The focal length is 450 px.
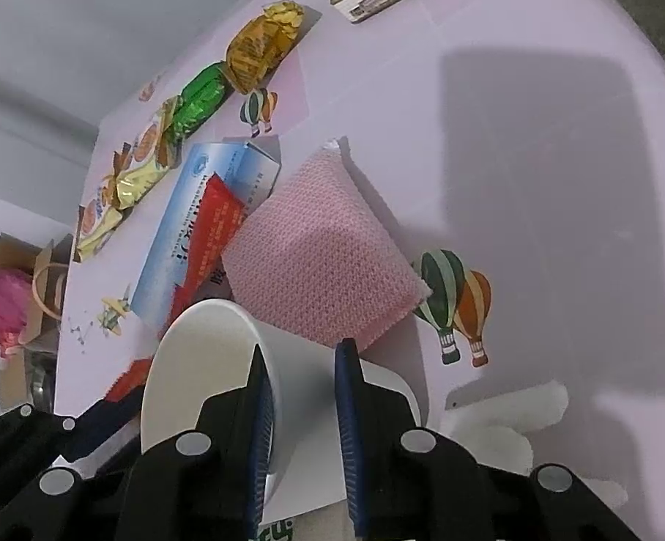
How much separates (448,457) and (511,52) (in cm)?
19.5

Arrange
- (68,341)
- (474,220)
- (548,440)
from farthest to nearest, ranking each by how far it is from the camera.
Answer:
(68,341) → (474,220) → (548,440)

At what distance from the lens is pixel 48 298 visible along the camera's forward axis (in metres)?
0.97

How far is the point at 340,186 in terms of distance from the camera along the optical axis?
0.692 feet

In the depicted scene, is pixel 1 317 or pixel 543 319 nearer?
pixel 543 319

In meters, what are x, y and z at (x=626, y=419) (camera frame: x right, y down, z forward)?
(0.100, 0.051, 0.124)

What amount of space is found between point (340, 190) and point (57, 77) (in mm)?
1034

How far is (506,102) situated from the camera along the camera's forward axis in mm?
188

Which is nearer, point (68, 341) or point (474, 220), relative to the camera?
point (474, 220)

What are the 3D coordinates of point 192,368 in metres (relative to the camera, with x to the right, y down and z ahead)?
(-0.047, 0.034, 0.146)

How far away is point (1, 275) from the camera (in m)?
1.05

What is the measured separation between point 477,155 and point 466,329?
3.03 inches

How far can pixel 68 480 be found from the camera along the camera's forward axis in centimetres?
6.2

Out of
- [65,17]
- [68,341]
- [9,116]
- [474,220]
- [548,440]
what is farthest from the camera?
[9,116]

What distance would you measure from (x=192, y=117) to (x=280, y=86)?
0.09m

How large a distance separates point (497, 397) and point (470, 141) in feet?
0.37

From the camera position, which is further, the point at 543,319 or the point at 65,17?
the point at 65,17

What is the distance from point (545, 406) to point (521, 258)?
5.8cm

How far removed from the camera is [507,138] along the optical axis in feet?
0.60

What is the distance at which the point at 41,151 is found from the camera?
1.05 metres

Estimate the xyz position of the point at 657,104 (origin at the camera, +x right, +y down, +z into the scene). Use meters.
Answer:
(0.137, -0.066, 0.143)

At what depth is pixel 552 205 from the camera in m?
0.16

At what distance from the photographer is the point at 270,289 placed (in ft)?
0.70
